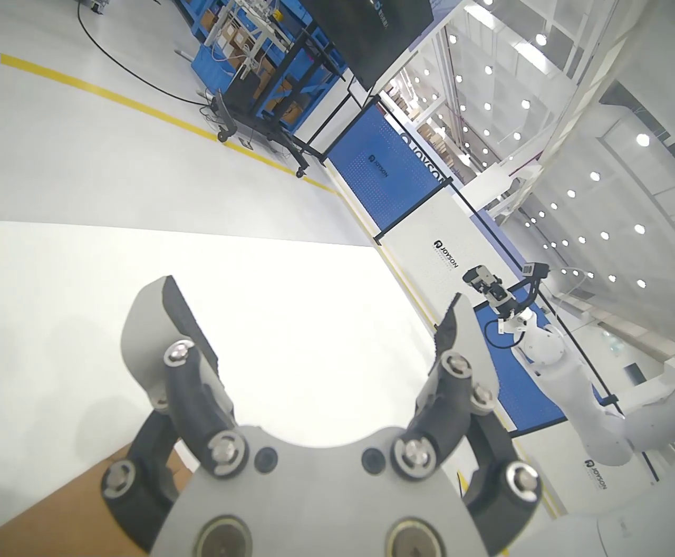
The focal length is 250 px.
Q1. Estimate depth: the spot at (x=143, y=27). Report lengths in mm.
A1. 2118 mm.

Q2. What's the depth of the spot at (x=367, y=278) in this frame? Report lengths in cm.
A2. 74.7 cm.

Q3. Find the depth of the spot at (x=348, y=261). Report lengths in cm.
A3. 70.5 cm.

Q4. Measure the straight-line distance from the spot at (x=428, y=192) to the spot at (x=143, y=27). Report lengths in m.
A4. 3.415 m.

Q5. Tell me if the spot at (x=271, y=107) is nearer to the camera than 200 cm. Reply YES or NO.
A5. NO.

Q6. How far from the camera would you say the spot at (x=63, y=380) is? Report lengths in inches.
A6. 6.3 in.

